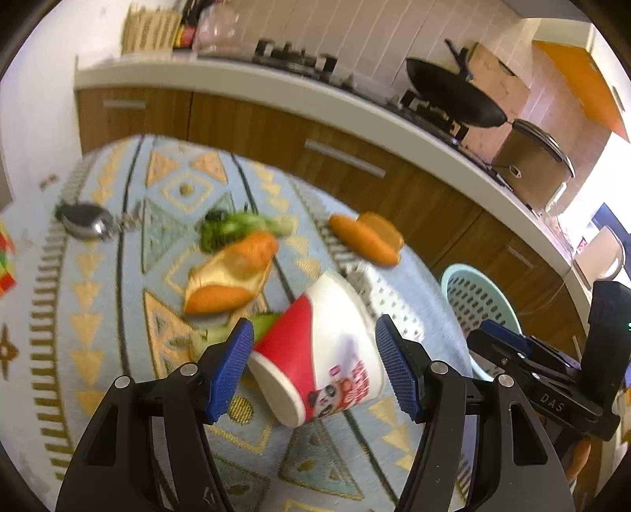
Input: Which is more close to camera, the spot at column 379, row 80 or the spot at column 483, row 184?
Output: The spot at column 483, row 184
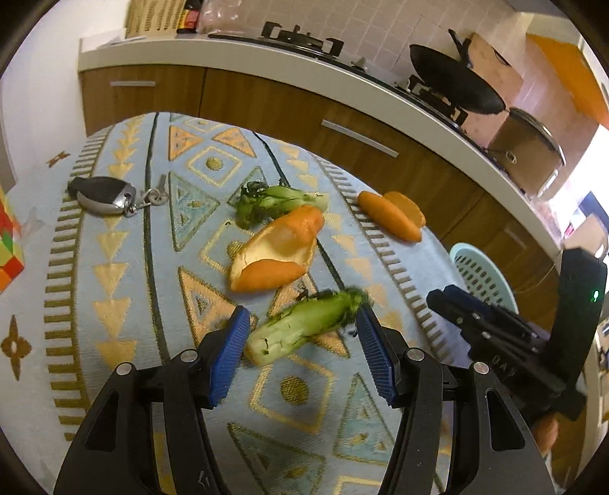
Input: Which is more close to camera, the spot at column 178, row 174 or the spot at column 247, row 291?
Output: The spot at column 247, row 291
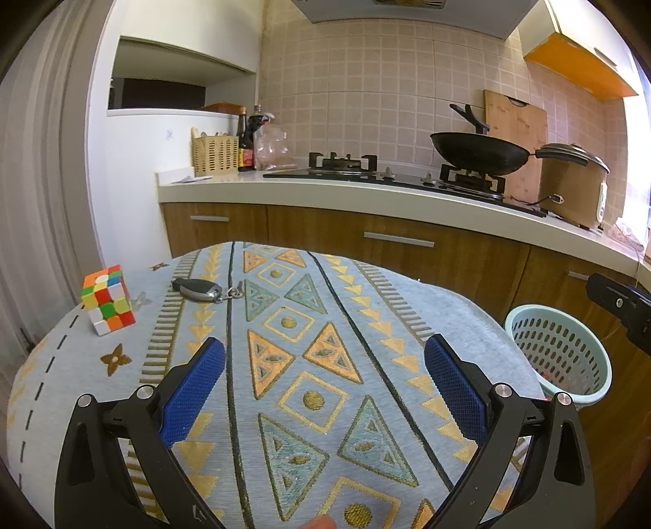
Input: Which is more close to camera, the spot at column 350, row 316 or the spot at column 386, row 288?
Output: The spot at column 350, row 316
